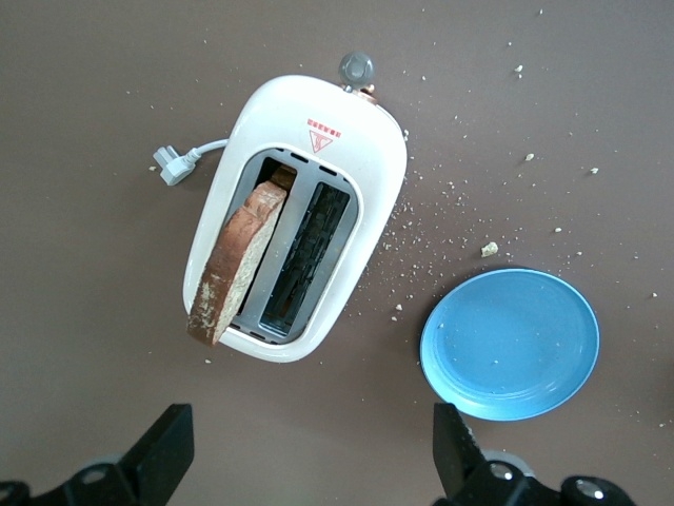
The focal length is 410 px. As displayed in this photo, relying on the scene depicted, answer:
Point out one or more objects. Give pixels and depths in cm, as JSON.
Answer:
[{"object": "white toaster", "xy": [347, 125], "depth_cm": 27.2}, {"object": "blue plate", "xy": [511, 342], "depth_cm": 48.1}]

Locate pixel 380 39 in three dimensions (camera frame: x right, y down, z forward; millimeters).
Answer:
(39, -213, 397)

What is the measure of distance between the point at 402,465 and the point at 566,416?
223mm

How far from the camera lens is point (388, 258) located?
468mm

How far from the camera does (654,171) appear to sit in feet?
1.348

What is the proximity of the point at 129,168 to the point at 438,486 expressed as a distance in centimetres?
57.8

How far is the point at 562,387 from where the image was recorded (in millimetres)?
480

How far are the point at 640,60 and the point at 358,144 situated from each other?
0.311 meters

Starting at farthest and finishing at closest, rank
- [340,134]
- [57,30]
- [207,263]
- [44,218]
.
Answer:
[44,218]
[57,30]
[340,134]
[207,263]

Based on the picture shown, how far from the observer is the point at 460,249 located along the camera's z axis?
457 mm

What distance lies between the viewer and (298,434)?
563mm

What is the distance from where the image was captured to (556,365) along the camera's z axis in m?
0.481

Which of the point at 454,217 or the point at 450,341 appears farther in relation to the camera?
the point at 450,341

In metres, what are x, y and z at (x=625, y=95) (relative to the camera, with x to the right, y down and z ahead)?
(0.276, -0.157, 0.392)

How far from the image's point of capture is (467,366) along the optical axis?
1.628ft

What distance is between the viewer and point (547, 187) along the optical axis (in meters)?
0.426

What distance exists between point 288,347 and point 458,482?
0.751 ft

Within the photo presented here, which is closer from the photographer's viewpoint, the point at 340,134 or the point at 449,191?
the point at 340,134
